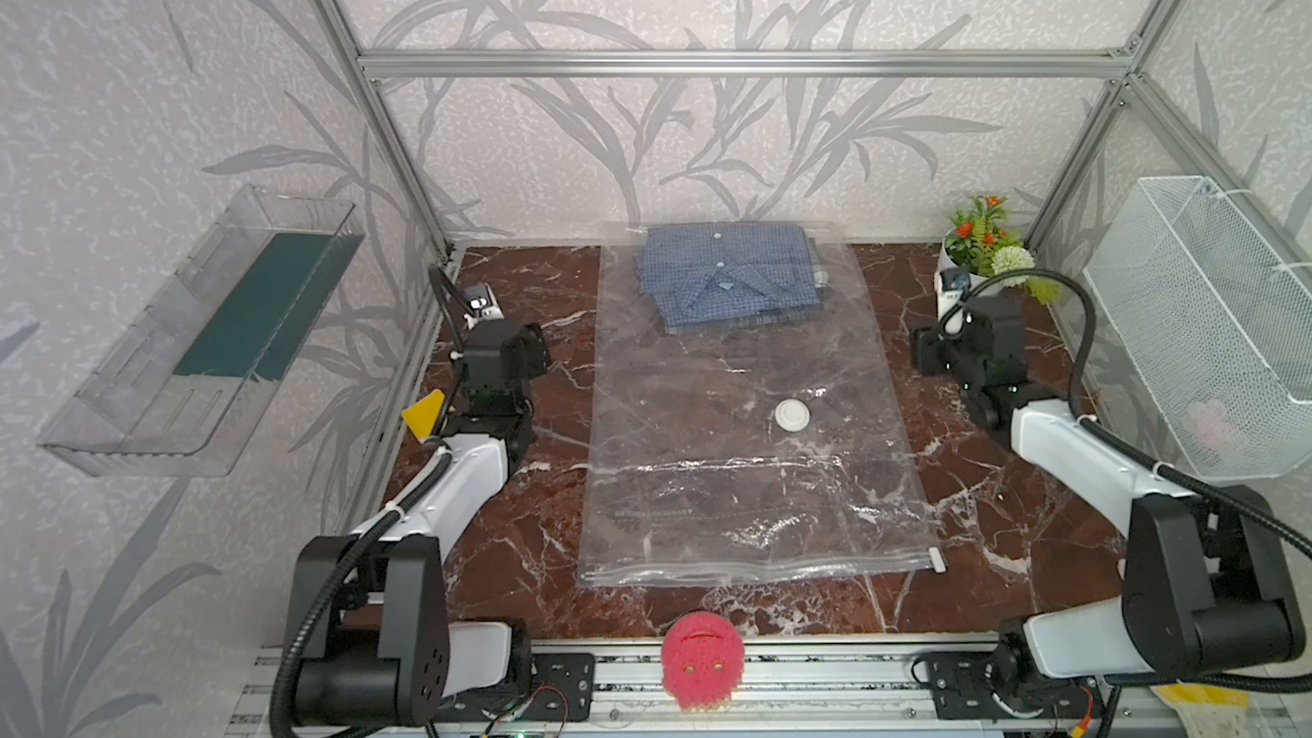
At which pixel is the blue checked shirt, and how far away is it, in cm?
(695, 273), 111.9 cm
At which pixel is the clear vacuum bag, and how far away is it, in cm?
(743, 427), 98.0 cm
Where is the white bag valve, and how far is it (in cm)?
(791, 414), 97.5 cm
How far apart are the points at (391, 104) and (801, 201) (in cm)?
73.6
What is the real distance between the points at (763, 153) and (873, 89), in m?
0.215
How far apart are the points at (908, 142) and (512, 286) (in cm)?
77.2
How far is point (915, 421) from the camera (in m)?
0.987
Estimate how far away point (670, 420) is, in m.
0.997
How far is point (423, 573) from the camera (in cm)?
42.8
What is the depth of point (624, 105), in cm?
104.2
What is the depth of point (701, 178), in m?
1.154
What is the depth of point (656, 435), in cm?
97.3
